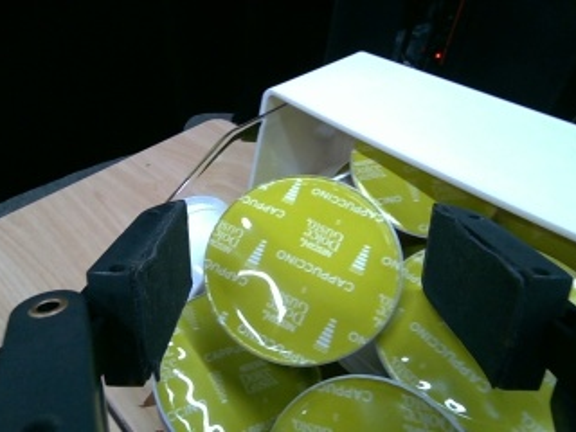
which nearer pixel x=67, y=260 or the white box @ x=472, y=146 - The white box @ x=472, y=146
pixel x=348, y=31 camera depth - 138 centimetres
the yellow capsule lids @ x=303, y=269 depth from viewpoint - 10 centimetres
